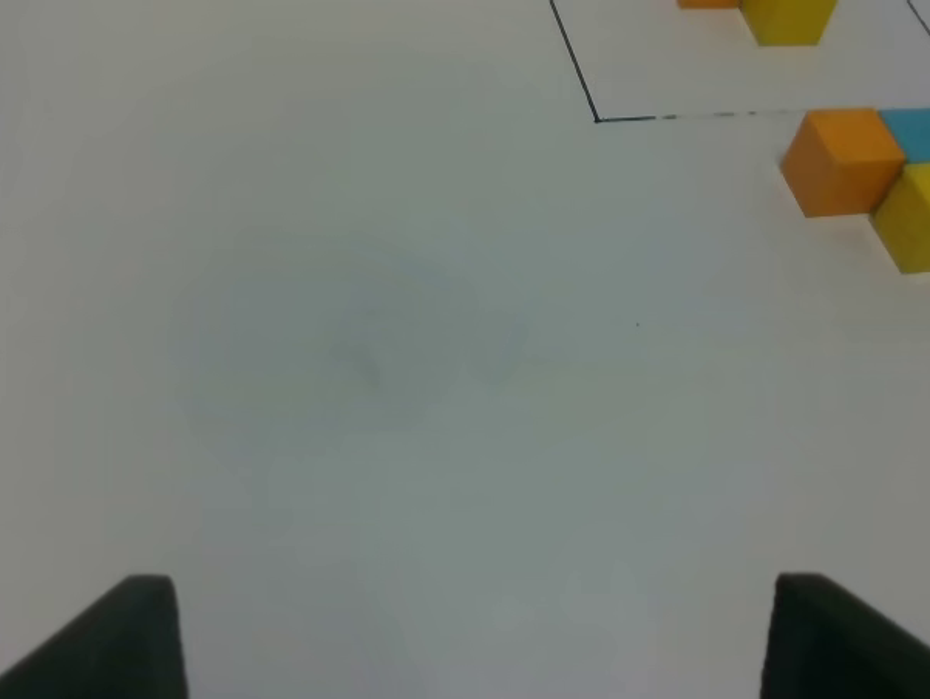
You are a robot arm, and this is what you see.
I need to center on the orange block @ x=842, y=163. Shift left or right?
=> right
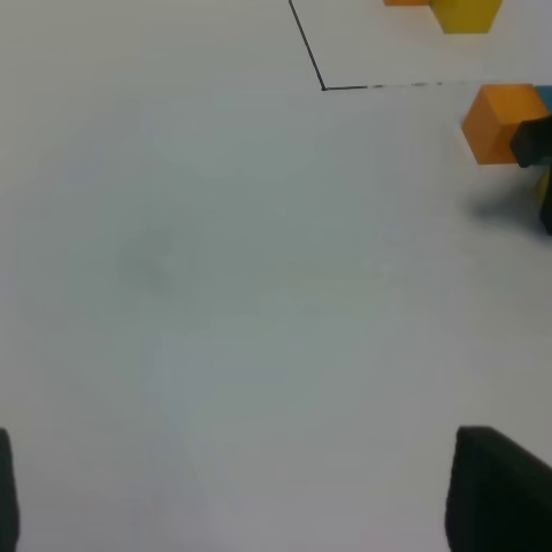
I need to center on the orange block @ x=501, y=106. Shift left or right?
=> right
